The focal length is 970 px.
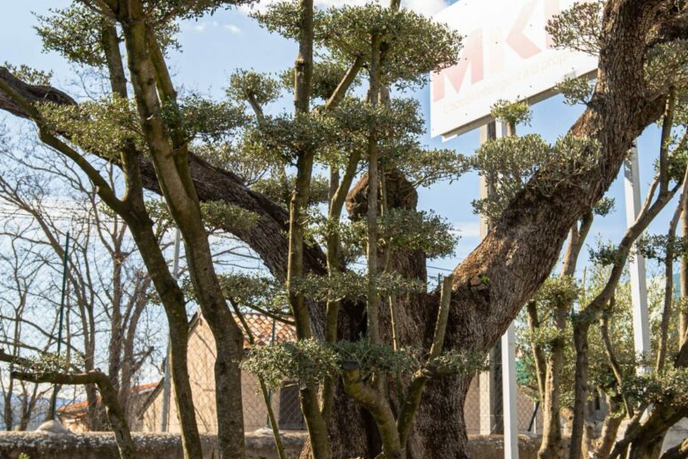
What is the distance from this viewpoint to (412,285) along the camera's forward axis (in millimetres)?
3977

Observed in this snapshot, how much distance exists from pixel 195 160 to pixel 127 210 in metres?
1.16

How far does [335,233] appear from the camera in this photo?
439cm

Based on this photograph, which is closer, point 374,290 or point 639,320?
point 374,290

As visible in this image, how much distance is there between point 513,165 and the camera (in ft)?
15.5

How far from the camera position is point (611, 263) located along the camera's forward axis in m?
5.67

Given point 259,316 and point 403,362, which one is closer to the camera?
point 403,362

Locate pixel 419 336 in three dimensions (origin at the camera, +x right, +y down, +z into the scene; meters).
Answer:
(0.41, 0.57, 5.26)

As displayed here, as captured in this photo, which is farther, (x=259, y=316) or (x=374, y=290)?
(x=259, y=316)

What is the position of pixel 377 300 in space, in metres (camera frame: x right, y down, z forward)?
(0.15, 0.30, 4.18)

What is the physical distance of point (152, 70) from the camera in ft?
14.0

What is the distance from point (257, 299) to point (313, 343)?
3.00 ft

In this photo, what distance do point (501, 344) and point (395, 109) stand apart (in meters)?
5.09

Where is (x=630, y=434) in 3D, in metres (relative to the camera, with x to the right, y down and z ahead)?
(1.42, 1.01, 4.82)

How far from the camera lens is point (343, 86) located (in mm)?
4787

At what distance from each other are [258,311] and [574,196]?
1798mm

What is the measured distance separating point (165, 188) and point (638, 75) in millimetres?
2753

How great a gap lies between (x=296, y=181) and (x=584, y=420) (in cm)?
179

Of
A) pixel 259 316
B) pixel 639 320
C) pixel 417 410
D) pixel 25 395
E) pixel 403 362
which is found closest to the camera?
pixel 403 362

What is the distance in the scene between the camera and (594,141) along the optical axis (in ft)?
16.4

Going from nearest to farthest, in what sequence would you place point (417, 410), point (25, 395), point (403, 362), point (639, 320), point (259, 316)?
point (403, 362) → point (417, 410) → point (259, 316) → point (639, 320) → point (25, 395)

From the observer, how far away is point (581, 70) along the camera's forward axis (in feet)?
22.1

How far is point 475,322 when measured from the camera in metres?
5.08
